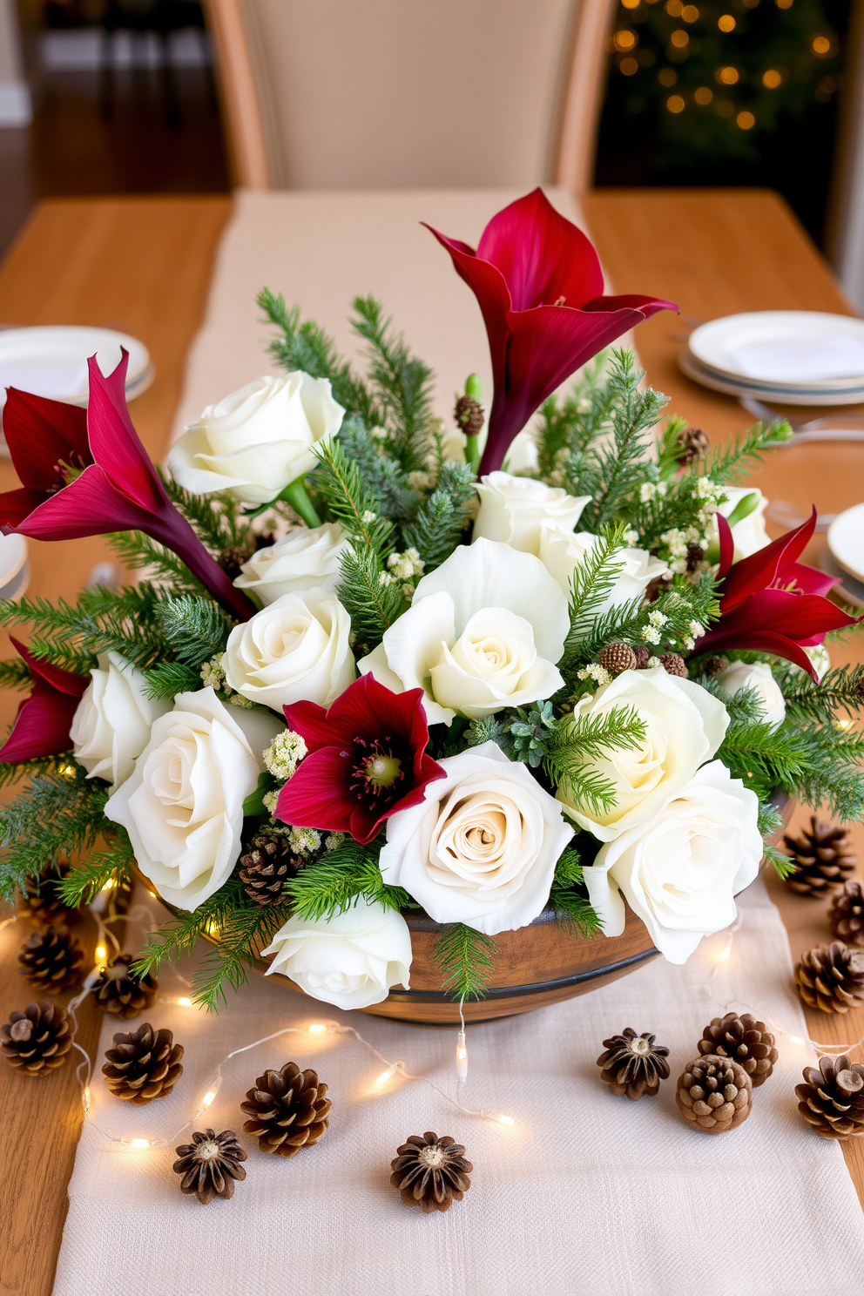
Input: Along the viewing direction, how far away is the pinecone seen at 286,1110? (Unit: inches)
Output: 32.0
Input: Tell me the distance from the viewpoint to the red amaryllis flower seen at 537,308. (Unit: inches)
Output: 31.6
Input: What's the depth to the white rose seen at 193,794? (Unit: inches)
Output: 30.1
